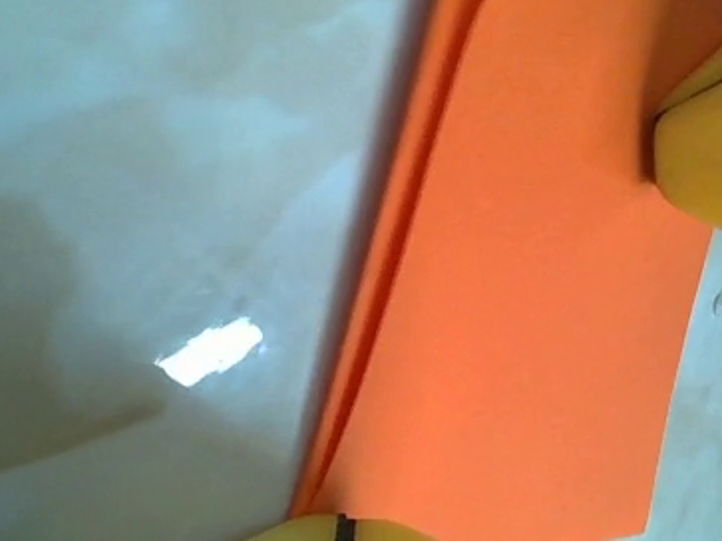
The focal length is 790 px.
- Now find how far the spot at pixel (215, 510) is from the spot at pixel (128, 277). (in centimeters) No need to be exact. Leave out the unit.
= 3
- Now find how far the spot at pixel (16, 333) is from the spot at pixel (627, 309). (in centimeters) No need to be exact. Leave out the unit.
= 11
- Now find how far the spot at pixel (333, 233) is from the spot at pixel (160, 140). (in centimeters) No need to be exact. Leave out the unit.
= 2
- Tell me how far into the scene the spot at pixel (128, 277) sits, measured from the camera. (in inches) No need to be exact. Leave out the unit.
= 3
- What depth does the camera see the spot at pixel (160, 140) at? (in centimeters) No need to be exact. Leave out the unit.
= 7
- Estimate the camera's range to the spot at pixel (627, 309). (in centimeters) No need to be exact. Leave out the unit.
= 14
